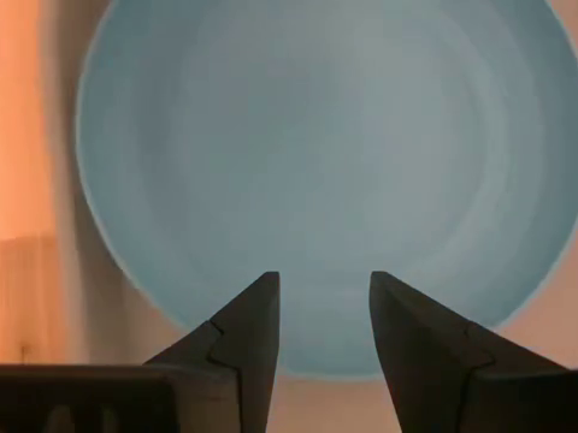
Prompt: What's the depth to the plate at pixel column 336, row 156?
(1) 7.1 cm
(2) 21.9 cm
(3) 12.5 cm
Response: 2

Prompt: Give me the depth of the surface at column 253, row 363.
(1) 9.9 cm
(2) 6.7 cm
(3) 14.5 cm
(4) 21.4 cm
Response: 2

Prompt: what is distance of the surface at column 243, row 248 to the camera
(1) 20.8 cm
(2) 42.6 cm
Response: 1

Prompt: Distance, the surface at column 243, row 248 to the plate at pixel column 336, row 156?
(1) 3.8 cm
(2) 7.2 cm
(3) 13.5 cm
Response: 2

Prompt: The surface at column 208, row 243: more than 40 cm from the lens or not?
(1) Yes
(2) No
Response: 2

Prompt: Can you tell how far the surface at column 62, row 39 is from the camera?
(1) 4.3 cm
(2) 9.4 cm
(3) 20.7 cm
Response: 3

